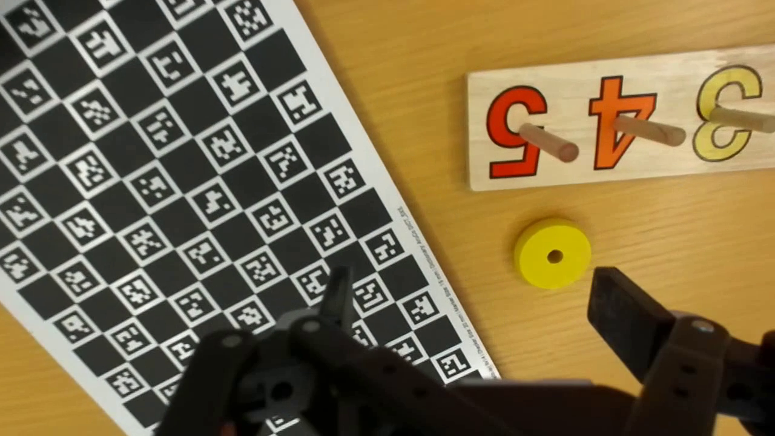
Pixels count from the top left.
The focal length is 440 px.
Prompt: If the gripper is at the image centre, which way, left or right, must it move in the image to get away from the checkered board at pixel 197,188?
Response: right

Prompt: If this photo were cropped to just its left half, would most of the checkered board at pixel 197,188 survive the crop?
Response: yes

